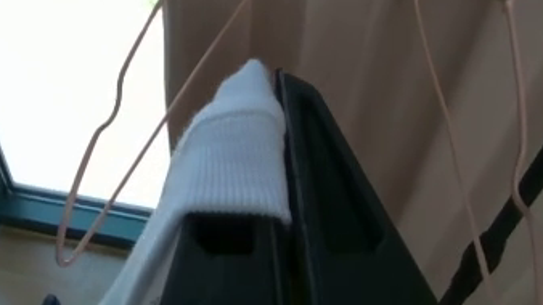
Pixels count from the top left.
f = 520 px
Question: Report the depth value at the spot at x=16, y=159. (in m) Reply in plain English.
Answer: It's 1.43 metres away.

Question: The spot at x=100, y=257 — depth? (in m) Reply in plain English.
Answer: It's about 1.45 metres away.

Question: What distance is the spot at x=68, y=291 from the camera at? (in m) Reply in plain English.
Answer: It's 1.37 metres away.

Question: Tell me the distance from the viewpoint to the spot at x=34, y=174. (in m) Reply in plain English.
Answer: It's about 1.47 metres away.

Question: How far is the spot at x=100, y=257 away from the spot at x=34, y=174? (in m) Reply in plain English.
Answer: That's roughly 0.31 metres.

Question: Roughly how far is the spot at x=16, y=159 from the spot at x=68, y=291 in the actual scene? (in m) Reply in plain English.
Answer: Estimated: 0.40 metres.

